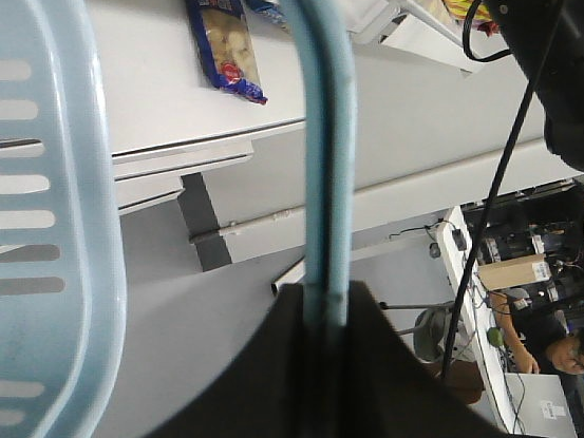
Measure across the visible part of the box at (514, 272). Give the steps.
Real size ≈ 10.0 cm
Edge pixels: (512, 260), (517, 285)
Apparent size = √((517 − 512)² + (285 − 260)²) = 25 px
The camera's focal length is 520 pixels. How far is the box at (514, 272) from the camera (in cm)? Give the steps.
Distance from the camera = focal length × real size / apparent size = 520 × 10.0 / 25 = 208.0 cm
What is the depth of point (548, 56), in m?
0.312
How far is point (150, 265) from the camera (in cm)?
144.2
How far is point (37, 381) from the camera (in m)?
0.237
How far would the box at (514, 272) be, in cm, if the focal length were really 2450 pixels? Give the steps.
Distance from the camera = focal length × real size / apparent size = 2450 × 10.0 / 25 = 980.0 cm
